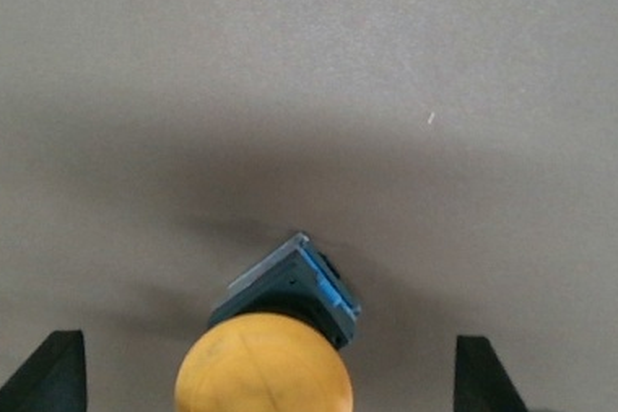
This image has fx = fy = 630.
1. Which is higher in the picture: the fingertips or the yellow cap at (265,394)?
The fingertips
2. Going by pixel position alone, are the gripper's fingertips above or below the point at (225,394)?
Above
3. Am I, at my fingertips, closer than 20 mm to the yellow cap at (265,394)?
Nope
